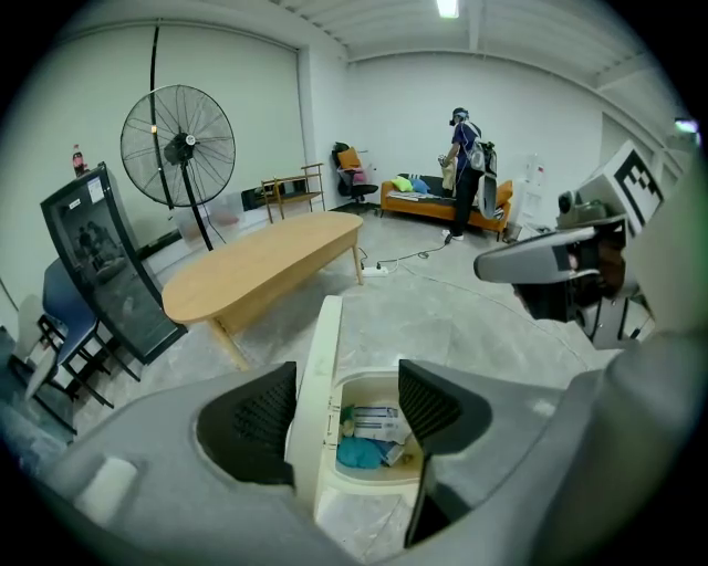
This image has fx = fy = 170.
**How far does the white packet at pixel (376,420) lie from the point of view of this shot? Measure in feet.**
I'd say 1.3ft.

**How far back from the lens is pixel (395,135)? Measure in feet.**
About 6.8ft.

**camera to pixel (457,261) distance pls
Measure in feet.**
I'd estimate 4.5ft.

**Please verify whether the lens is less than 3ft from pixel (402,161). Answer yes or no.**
No.

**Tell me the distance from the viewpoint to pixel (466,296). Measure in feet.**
I'd estimate 3.3ft.

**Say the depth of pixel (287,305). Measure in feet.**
That's 3.3ft.

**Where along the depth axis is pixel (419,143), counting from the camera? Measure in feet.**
That's 6.6ft.

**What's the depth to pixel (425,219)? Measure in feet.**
Roughly 7.8ft.

